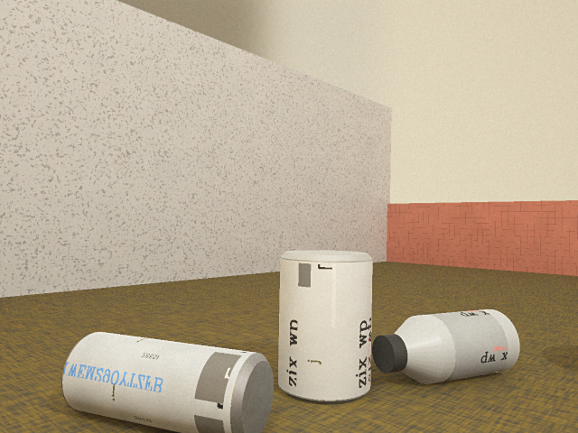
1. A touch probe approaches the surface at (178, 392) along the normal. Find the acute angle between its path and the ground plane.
14 deg.
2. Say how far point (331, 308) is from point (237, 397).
105 mm.
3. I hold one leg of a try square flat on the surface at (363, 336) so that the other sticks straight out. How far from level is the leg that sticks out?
0 deg.
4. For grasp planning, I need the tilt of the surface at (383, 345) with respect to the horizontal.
90 deg.
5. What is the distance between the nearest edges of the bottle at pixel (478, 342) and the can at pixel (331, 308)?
7 mm.
